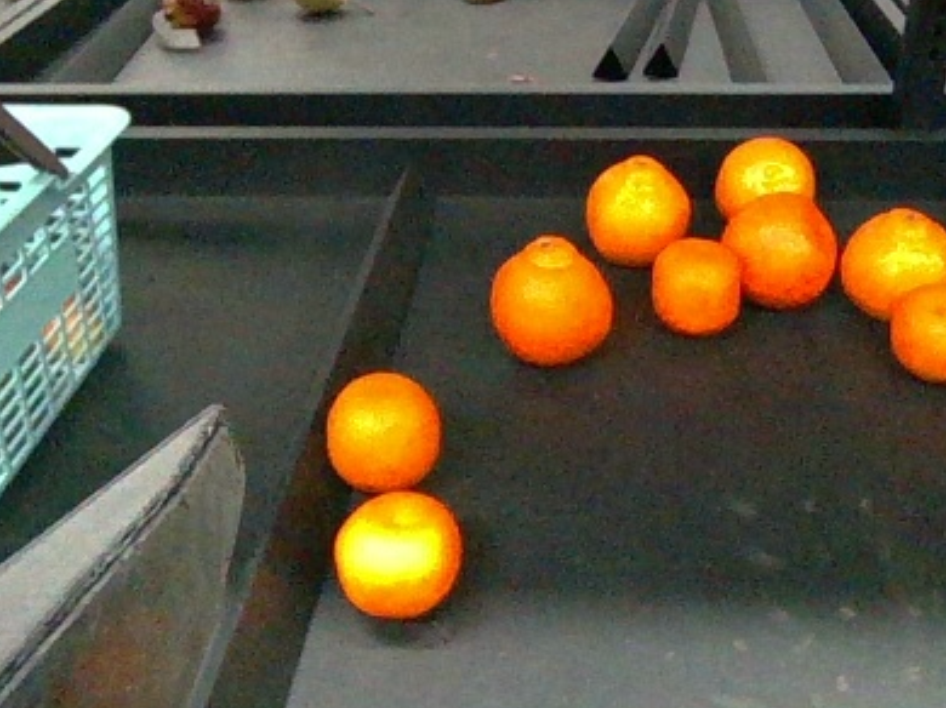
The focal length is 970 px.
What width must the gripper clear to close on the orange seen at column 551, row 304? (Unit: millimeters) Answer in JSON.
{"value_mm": 96}
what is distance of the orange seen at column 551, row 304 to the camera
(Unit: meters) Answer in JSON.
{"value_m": 0.744}
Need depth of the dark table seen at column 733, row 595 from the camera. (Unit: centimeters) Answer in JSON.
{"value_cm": 58.9}
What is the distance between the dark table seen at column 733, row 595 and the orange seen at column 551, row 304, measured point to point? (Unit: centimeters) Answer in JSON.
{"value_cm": 25.1}
